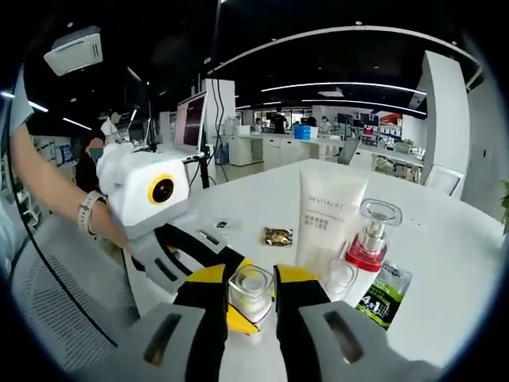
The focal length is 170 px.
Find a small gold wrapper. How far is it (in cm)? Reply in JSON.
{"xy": [278, 236], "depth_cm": 34.3}
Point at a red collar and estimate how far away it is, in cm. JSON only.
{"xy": [365, 257], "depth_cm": 10.6}
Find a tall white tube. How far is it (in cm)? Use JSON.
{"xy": [327, 219], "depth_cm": 13.2}
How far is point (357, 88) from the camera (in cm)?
362.2
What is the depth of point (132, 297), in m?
0.18
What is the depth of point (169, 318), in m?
0.04
